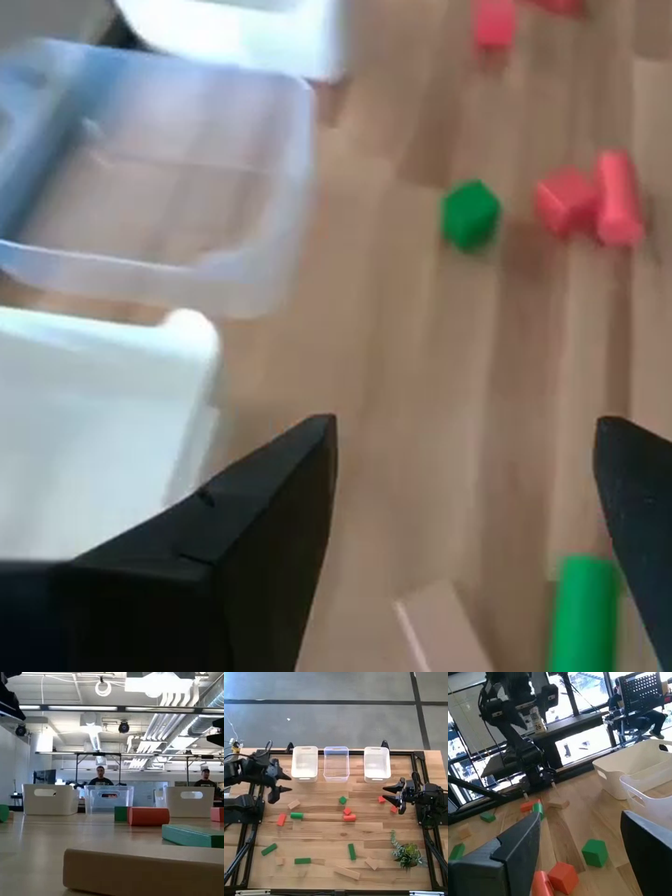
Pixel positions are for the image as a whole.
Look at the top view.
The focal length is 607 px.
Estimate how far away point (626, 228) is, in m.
0.40
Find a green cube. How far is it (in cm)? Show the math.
Position in the image: (471, 211)
Endpoints: (471, 180), (471, 253)
Apparent span = 253 - 180 = 73 px
Physical span ≈ 4.8 cm
Distance = focal length × physical span / apparent span = 607 × 4.8 / 73 = 39.9 cm
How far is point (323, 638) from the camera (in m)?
0.29
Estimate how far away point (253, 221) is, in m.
0.41
